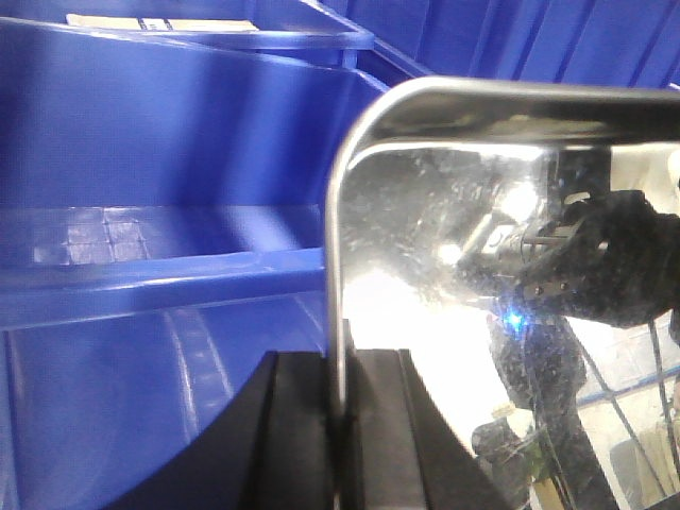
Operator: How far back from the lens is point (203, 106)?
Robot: 511mm.
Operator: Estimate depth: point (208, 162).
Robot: 532mm.
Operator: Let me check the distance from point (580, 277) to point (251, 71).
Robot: 421mm.
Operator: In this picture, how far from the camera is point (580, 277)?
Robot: 187mm.
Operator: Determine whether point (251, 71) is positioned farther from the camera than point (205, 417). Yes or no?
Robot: Yes.
